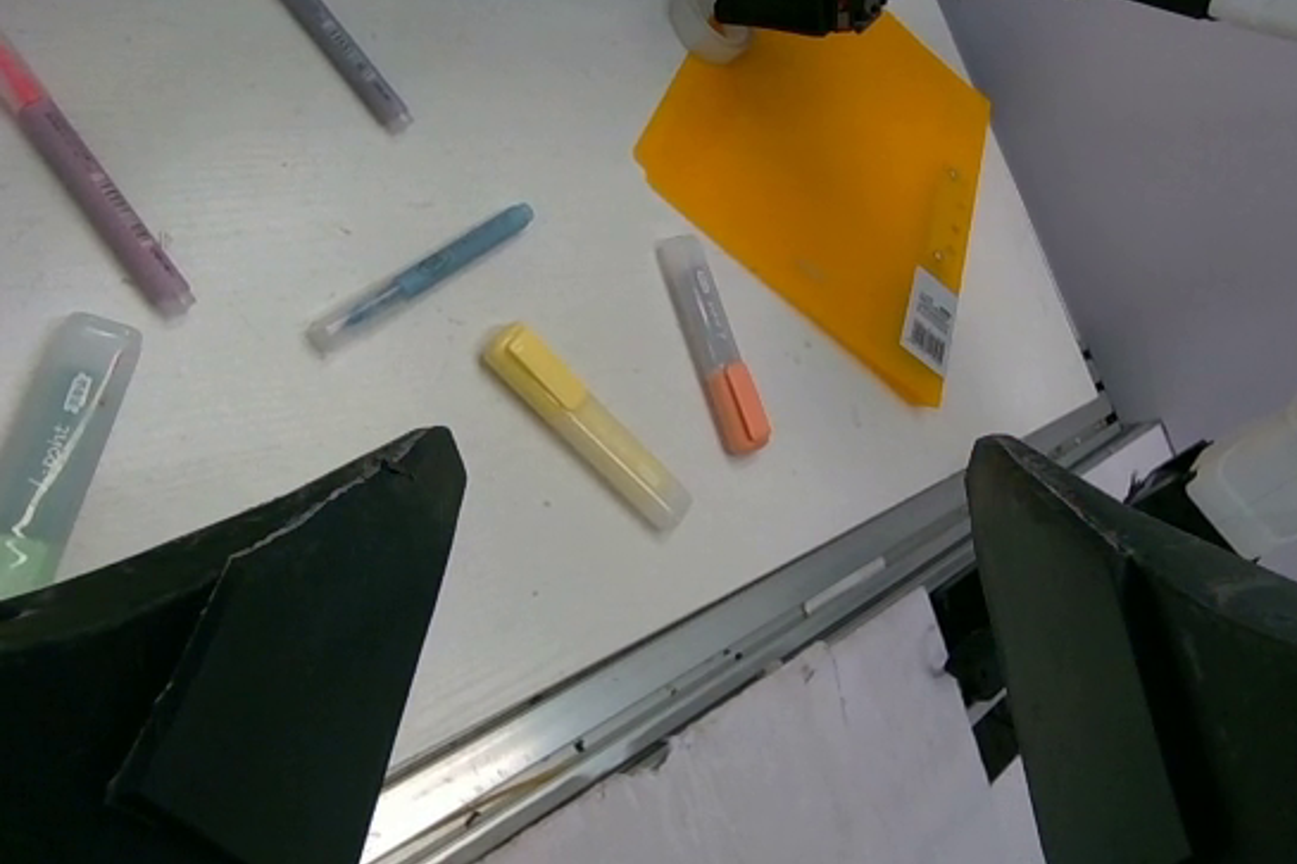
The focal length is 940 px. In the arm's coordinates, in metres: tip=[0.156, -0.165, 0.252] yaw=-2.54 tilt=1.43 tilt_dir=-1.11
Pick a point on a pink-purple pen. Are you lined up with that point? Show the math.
Pink-purple pen: at (55, 139)
Going straight down, the gripper lands at: (233, 645)
Error right in the image ≈ -0.098 m
Error up in the image ≈ 0.149 m
Image right, in the arm's axes = (cos(yaw), sin(yaw)) = (cos(-2.54), sin(-2.54)) = (-0.824, -0.566)
Image up, in the arm's axes = (-sin(yaw), cos(yaw)) = (0.566, -0.824)
Move = error right × image right + error up × image up = -0.098 × (-0.824, -0.566) + 0.149 × (0.566, -0.824) = (0.165, -0.067) m
Goal = tip + move = (0.156, -0.165) + (0.165, -0.067) = (0.321, -0.232) m
Length of the move = √(0.165² + (-0.067)²) = 0.178 m
Lined up (within 0.02 m)? 0.178 ≥ 0.02, so no
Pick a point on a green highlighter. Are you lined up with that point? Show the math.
Green highlighter: at (72, 405)
Going straight down, the gripper lands at: (233, 645)
Error right in the image ≈ -0.066 m
Error up in the image ≈ 0.065 m
Image right, in the arm's axes = (cos(yaw), sin(yaw)) = (cos(-2.54), sin(-2.54)) = (-0.824, -0.566)
Image up, in the arm's axes = (-sin(yaw), cos(yaw)) = (0.566, -0.824)
Move = error right × image right + error up × image up = -0.066 × (-0.824, -0.566) + 0.065 × (0.566, -0.824) = (0.091, -0.016) m
Goal = tip + move = (0.156, -0.165) + (0.091, -0.016) = (0.247, -0.181) m
Length of the move = √(0.091² + (-0.016)²) = 0.092 m
Lined up (within 0.02 m)? 0.092 ≥ 0.02, so no
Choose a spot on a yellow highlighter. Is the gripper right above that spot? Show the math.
Yellow highlighter: at (519, 358)
Going straight down, the gripper lands at: (233, 645)
Error right in the image ≈ 0.078 m
Error up in the image ≈ 0.125 m
Image right, in the arm's axes = (cos(yaw), sin(yaw)) = (cos(-2.54), sin(-2.54)) = (-0.824, -0.566)
Image up, in the arm's axes = (-sin(yaw), cos(yaw)) = (0.566, -0.824)
Move = error right × image right + error up × image up = 0.078 × (-0.824, -0.566) + 0.125 × (0.566, -0.824) = (0.006, -0.147) m
Goal = tip + move = (0.156, -0.165) + (0.006, -0.147) = (0.162, -0.312) m
Length of the move = √(0.006² + (-0.147)²) = 0.147 m
Lined up (within 0.02 m)? 0.147 ≥ 0.02, so no
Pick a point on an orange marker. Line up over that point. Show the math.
Orange marker: at (731, 393)
Going straight down, the gripper lands at: (233, 645)
Error right in the image ≈ 0.198 m
Error up in the image ≈ 0.147 m
Image right, in the arm's axes = (cos(yaw), sin(yaw)) = (cos(-2.54), sin(-2.54)) = (-0.824, -0.566)
Image up, in the arm's axes = (-sin(yaw), cos(yaw)) = (0.566, -0.824)
Move = error right × image right + error up × image up = 0.198 × (-0.824, -0.566) + 0.147 × (0.566, -0.824) = (-0.080, -0.233) m
Goal = tip + move = (0.156, -0.165) + (-0.080, -0.233) = (0.076, -0.398) m
Length of the move = √((-0.080)² + (-0.233)²) = 0.246 m
Lined up to begin with (within 0.02 m)? 0.246 ≥ 0.02, so no
